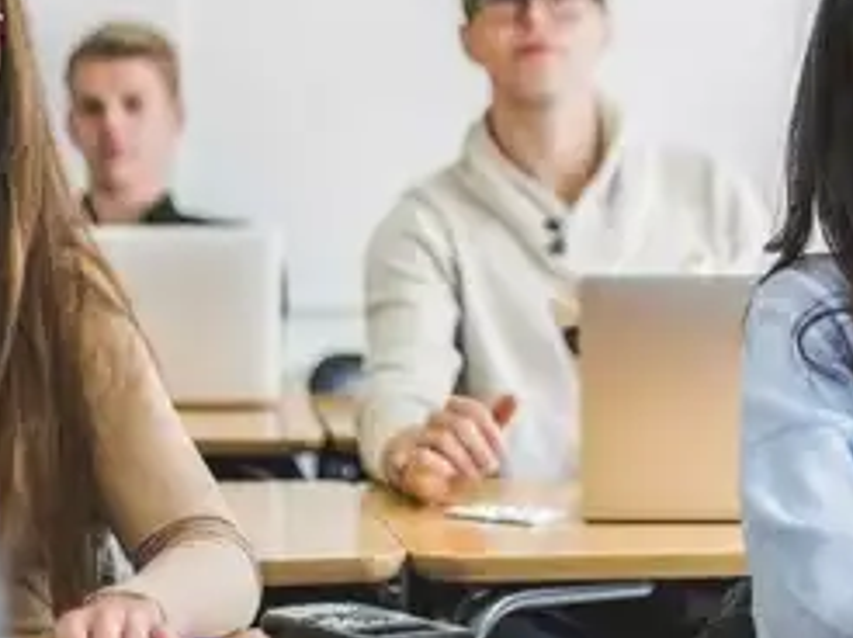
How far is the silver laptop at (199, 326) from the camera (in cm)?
417.6
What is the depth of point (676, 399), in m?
3.137
